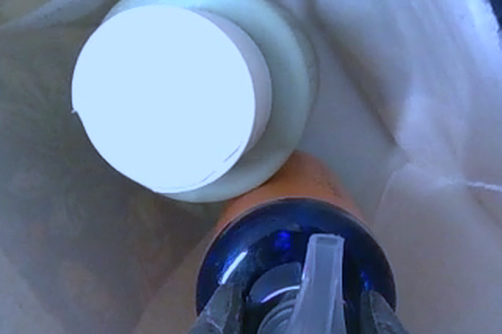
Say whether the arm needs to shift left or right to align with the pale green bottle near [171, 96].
left

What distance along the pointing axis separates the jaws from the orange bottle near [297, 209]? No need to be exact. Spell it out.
two centimetres

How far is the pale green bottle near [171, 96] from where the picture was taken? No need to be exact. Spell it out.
fifteen centimetres

